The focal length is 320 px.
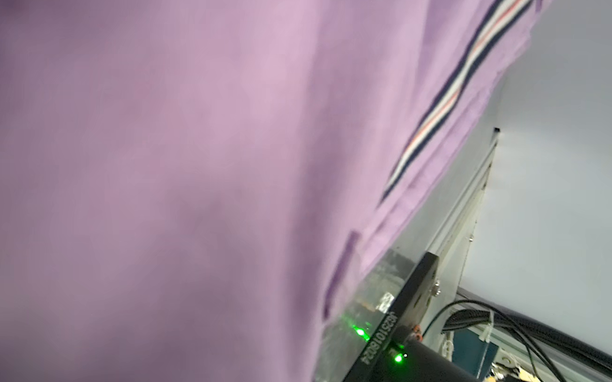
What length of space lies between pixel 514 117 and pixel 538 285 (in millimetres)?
238

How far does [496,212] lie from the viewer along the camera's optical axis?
46.1cm

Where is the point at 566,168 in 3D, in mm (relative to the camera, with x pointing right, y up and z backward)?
(270, 25, -382)

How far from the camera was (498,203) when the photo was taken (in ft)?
1.481

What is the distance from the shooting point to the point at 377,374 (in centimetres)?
21.2

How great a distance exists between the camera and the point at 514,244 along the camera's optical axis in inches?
18.61

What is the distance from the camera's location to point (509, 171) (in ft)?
1.369

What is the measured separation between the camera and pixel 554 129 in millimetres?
366

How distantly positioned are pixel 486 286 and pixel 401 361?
0.394 meters

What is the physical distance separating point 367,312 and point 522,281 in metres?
0.398

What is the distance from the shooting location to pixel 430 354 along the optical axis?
0.702 ft

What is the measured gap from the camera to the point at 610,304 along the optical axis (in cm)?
44.6

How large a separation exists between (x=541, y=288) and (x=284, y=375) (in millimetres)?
524

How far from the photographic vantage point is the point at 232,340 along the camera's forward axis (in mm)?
81

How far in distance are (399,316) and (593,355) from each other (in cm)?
43.2

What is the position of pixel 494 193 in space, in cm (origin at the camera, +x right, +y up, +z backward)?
(23.4, 0.0, -44.8)

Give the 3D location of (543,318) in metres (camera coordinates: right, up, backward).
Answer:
(0.324, -0.164, -0.515)

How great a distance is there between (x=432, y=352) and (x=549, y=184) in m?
0.285
